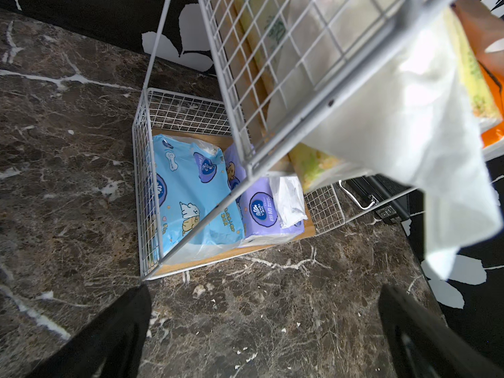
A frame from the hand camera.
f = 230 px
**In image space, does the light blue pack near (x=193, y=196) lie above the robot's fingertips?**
Yes.

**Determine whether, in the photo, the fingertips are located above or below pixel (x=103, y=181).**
Below.

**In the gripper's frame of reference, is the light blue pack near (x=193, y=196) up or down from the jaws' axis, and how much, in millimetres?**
Down by 62 mm.

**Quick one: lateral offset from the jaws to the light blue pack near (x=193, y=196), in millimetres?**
Left by 90 mm.

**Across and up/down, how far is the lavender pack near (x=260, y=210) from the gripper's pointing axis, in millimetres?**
Left by 11 mm, down by 95 mm.

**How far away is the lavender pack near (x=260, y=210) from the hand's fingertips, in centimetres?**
20.7 cm.

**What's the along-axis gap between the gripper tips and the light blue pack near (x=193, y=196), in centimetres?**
16.5 cm.

